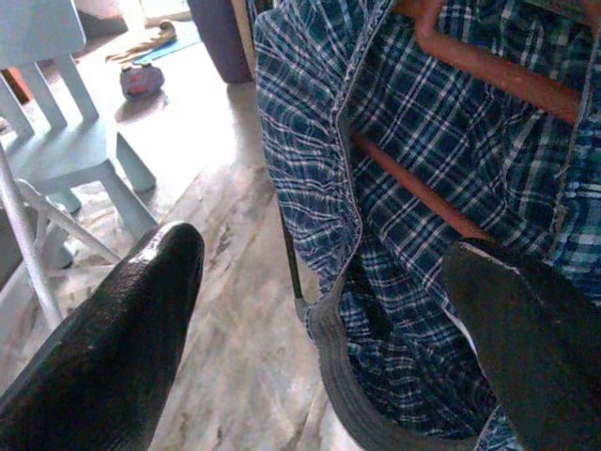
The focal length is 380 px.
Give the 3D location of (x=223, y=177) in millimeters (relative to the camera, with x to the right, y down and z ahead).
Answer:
(-245, -146, 1176)

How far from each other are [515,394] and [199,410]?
770 millimetres

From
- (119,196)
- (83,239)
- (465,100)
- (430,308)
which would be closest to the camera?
(465,100)

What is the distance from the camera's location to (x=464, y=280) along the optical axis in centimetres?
9.3

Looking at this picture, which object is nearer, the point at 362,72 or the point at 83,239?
the point at 362,72

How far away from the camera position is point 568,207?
112mm

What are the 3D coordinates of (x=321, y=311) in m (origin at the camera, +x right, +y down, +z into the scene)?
(0.012, 0.056, 0.246)

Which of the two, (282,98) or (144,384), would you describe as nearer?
(144,384)

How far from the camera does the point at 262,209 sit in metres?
1.066

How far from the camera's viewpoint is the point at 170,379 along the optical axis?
0.257 ft

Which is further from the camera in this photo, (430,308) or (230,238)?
(230,238)

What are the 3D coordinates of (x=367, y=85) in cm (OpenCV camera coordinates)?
(2.9, -6.3, 17.2)

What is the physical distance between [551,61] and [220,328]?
0.813 m

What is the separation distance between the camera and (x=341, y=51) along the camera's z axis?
0.166m

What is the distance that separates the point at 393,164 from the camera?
176 millimetres

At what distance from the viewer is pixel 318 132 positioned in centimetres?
19.3

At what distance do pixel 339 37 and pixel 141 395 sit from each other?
15.4cm

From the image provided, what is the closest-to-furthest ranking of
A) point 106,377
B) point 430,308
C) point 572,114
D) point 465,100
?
point 106,377, point 572,114, point 465,100, point 430,308

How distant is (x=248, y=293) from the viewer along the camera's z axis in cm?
89.3

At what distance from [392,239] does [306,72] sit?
92 millimetres

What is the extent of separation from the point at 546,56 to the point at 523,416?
0.118m

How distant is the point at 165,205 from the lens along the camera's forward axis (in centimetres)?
112.4

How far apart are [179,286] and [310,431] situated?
70.4 cm
